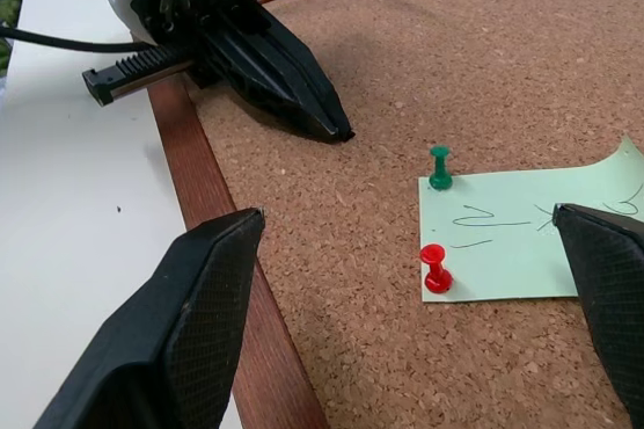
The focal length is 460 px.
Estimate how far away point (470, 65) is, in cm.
21.3
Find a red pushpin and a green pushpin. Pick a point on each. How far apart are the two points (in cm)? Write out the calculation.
Red pushpin: at (438, 281), depth ≈ 12.8 cm
Green pushpin: at (441, 180), depth ≈ 15.7 cm
Gap in the image plane ≈ 2.9 cm
Depth gap = 15.7 - 12.8 = 2.9 cm
Total distance = √(gap in the image plane² + depth gap²) = √(2.9² + 2.9²) = 4.1 cm
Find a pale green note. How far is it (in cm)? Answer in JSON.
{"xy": [490, 220], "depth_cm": 14.5}
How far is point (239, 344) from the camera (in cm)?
8.6
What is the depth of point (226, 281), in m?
0.079
